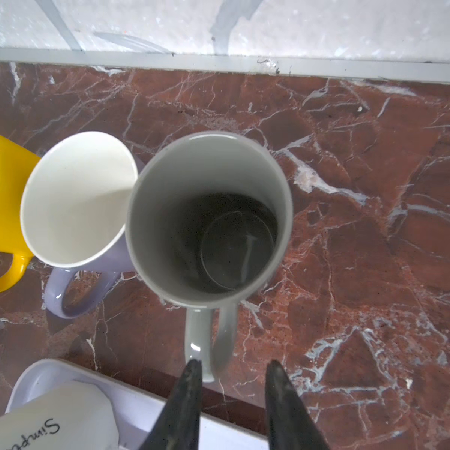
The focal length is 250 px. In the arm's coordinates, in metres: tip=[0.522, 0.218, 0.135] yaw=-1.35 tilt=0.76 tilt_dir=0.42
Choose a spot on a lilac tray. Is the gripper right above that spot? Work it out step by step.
Lilac tray: pixel (135, 405)
Going straight down, the gripper lands at: (255, 333)
Gap right in the picture ~ -0.101 m
Gap up in the picture ~ -0.054 m
Picture right, in the arm's axes = (cos(yaw), sin(yaw)) = (cos(-1.35), sin(-1.35)) = (0.219, -0.976)
Picture up, in the arm's axes = (-sin(yaw), cos(yaw)) = (0.976, 0.219)
Move = gap right * picture right + gap up * picture up = -0.101 * (0.219, -0.976) + (-0.054) * (0.976, 0.219) = (-0.075, 0.087) m
Target = tip + move = (0.522, 0.218) + (-0.075, 0.087) = (0.447, 0.305) m
Length of the move = sqrt((-0.075)**2 + 0.087**2) = 0.115 m
Lined up (within 0.02 m)? 0.115 >= 0.02, so no
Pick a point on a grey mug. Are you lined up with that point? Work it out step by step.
Grey mug: pixel (210, 163)
Going straight down, the gripper lands at: (255, 333)
Gap right in the picture ~ -0.013 m
Gap up in the picture ~ 0.095 m
Picture right, in the arm's axes = (cos(yaw), sin(yaw)) = (cos(-1.35), sin(-1.35)) = (0.219, -0.976)
Picture up, in the arm's axes = (-sin(yaw), cos(yaw)) = (0.976, 0.219)
Move = gap right * picture right + gap up * picture up = -0.013 * (0.219, -0.976) + 0.095 * (0.976, 0.219) = (0.090, 0.033) m
Target = tip + move = (0.522, 0.218) + (0.090, 0.033) = (0.612, 0.251) m
Length of the move = sqrt(0.090**2 + 0.033**2) = 0.096 m
Lined up (within 0.02 m)? 0.096 >= 0.02, so no
